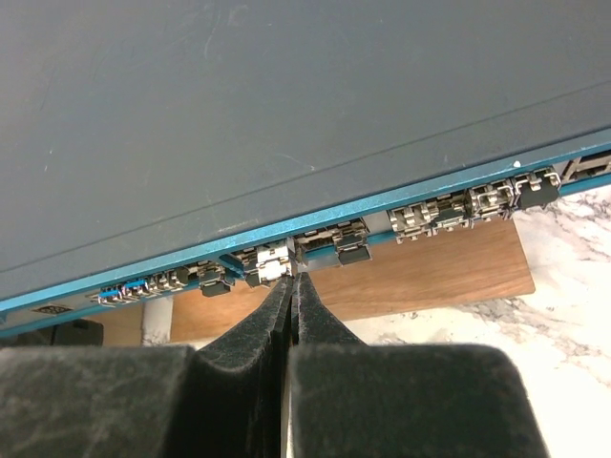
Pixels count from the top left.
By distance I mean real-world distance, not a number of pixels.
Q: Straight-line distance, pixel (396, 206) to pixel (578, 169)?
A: ~6.2 cm
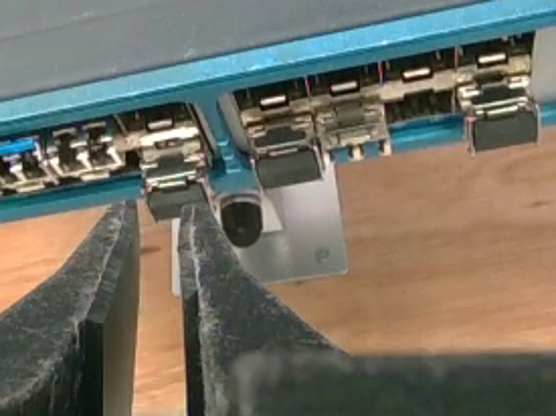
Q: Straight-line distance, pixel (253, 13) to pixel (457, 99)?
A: ~4.5 cm
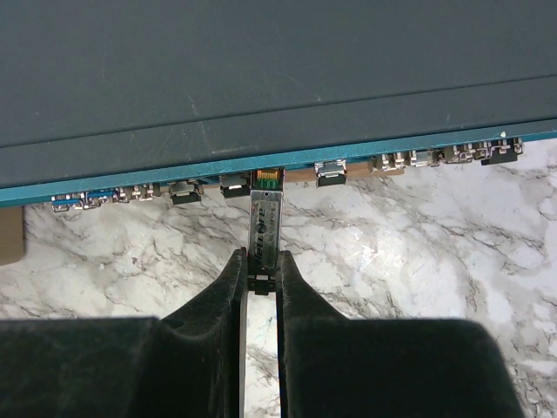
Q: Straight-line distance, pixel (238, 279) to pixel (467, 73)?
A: ~11.1 cm
